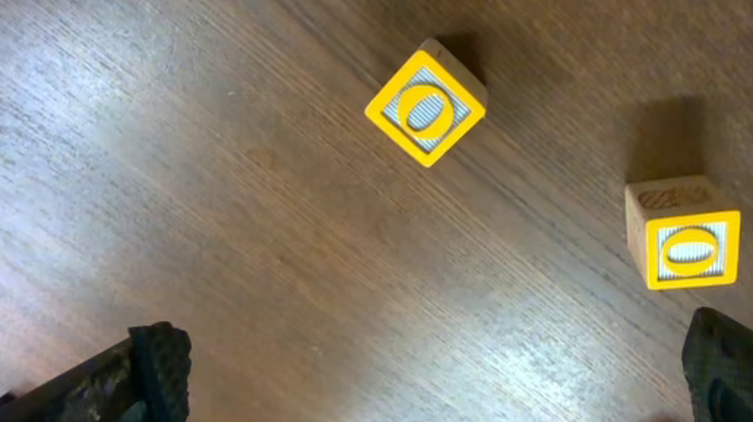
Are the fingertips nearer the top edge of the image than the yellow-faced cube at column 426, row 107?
No.
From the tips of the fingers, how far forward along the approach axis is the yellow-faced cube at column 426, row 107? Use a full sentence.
Looking down the gripper's axis, the fingertips are behind the yellow-faced cube at column 426, row 107 by 8.3 cm.
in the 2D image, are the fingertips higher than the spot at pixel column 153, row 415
Yes.
